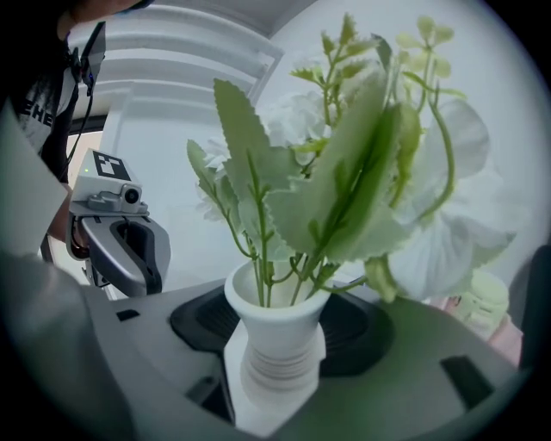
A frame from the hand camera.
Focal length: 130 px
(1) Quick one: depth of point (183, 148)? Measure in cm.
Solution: Looks like 71.1 centimetres.
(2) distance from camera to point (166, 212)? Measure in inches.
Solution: The camera is 27.5 inches from point (166, 212).
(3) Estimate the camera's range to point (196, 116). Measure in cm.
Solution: 71.5 centimetres, roughly.
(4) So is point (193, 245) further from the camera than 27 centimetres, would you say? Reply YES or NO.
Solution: YES
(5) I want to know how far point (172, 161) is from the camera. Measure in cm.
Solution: I'd estimate 68.0 centimetres.
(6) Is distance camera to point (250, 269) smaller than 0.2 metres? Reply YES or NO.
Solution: YES
